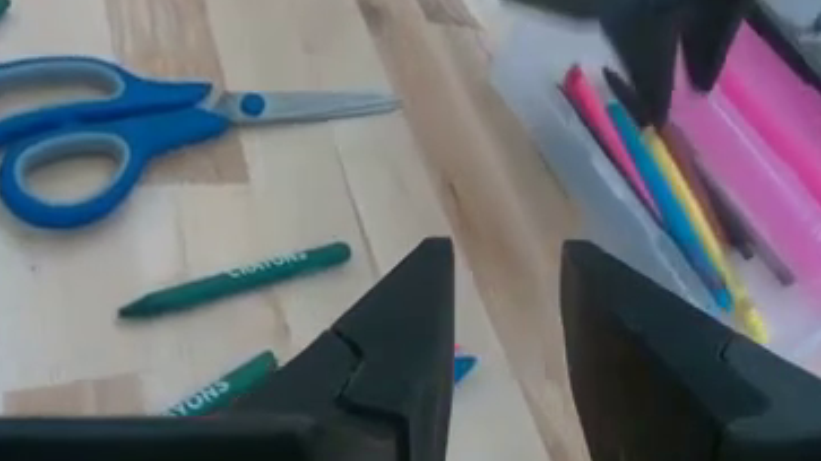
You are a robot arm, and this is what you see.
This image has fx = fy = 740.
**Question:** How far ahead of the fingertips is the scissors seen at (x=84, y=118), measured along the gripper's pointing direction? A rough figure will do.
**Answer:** about 16 centimetres

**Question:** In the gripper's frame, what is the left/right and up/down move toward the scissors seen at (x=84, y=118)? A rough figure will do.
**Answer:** left: 14 centimetres, down: 3 centimetres

